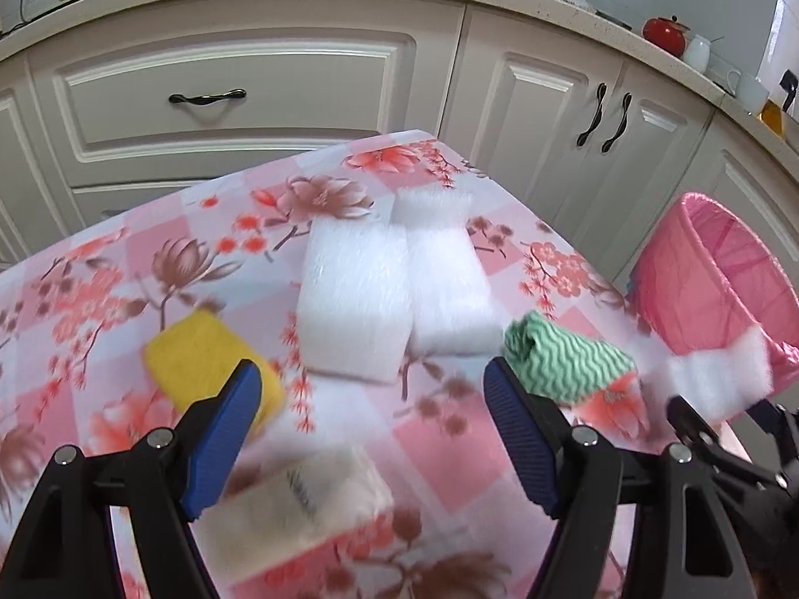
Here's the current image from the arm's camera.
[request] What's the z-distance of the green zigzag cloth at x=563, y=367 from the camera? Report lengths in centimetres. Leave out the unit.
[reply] 16.4
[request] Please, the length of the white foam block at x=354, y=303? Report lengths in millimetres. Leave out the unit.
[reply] 79
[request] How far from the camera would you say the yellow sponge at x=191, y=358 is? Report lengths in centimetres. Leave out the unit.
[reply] 15.8
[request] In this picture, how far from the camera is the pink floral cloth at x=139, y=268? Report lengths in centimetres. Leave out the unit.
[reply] 22.8
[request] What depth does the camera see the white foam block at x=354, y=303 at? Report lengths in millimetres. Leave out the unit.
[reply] 158
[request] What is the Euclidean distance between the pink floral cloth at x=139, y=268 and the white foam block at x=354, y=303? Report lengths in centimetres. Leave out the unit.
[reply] 18.0
